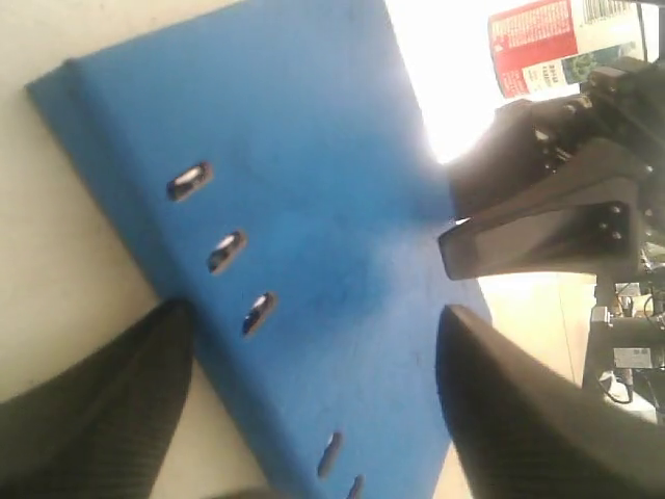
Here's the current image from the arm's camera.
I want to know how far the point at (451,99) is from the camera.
0.353m
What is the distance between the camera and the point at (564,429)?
0.069m
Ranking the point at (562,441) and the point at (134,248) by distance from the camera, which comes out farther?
the point at (134,248)
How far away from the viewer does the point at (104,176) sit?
0.107m
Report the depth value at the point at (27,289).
0.104m
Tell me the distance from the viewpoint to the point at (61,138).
0.109m
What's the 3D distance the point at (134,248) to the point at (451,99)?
0.284m
